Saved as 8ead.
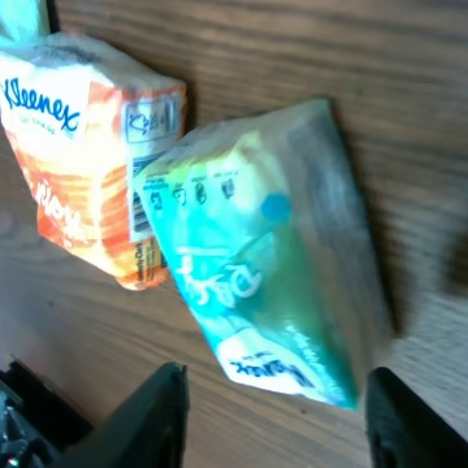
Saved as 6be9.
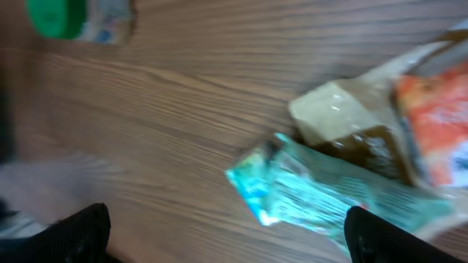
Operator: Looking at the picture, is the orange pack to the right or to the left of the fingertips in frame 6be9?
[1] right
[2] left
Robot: [1]
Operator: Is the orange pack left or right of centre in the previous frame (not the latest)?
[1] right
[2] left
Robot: [2]
